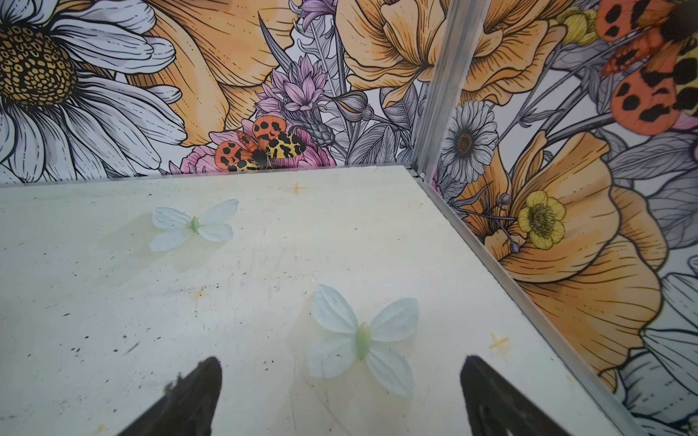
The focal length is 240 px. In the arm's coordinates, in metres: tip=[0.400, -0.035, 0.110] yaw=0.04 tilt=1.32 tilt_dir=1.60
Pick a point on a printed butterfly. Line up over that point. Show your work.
Printed butterfly: pixel (255, 154)
Spot straight below the gripper: below the image
Gap right in the image ≈ -0.143 m
Gap up in the image ≈ 0.363 m
Image right, in the arm's axes = (cos(yaw), sin(yaw)) = (cos(0.04), sin(0.04)) = (0.999, 0.040)
Image up, in the arm's axes = (-sin(yaw), cos(yaw)) = (-0.040, 0.999)
Move = gap right * image right + gap up * image up = -0.143 * (0.999, 0.040) + 0.363 * (-0.040, 0.999) = (-0.157, 0.357) m
New position = tip + move = (0.400, -0.035) + (-0.157, 0.357) = (0.243, 0.322) m
Distance to move = sqrt((-0.157)^2 + 0.357^2) = 0.390 m
Already lined up (within 0.02 m)? 0.390 >= 0.02, so no
